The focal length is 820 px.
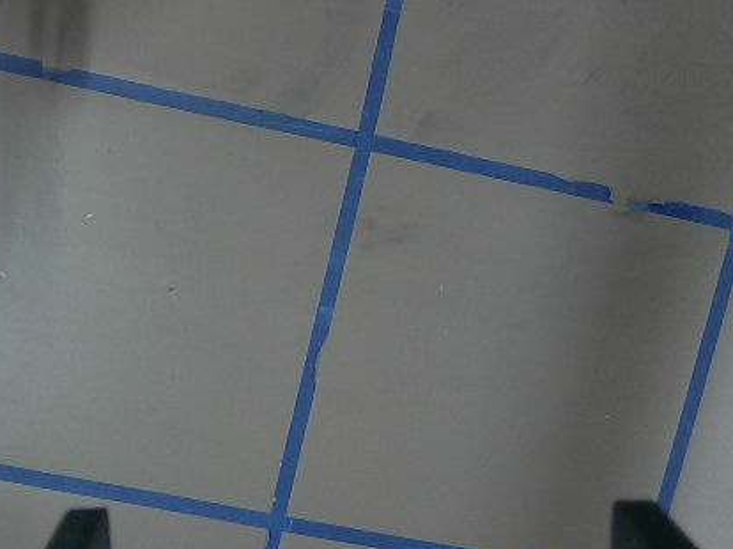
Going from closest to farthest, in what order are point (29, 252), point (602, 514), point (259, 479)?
1. point (29, 252)
2. point (259, 479)
3. point (602, 514)

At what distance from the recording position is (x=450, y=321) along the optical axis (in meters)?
0.501

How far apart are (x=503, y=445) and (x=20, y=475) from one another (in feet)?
0.959

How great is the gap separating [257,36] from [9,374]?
245 mm

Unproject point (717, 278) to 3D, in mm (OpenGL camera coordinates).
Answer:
(214, -2, -518)

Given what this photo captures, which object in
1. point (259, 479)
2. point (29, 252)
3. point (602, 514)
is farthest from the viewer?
point (602, 514)

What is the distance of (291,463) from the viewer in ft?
1.647

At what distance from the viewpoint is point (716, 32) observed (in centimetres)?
49.2

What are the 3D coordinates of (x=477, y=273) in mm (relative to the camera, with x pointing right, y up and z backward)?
(66, 1, -498)

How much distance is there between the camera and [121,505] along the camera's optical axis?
0.493 m

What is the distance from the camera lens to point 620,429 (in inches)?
20.73

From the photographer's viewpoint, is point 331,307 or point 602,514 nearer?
point 331,307

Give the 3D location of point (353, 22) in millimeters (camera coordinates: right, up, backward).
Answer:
(-7, 145, -463)

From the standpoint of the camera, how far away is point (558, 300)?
1.664 feet

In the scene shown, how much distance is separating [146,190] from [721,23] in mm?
352

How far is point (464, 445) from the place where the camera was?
0.515 m

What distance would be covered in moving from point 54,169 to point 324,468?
240mm

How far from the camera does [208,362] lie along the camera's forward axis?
19.10 inches

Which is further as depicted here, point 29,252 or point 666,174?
point 666,174

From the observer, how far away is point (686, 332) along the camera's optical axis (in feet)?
1.710

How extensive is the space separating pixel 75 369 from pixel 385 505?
0.205 metres

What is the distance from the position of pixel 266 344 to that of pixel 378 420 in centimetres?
8.3

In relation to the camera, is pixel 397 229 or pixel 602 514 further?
pixel 602 514
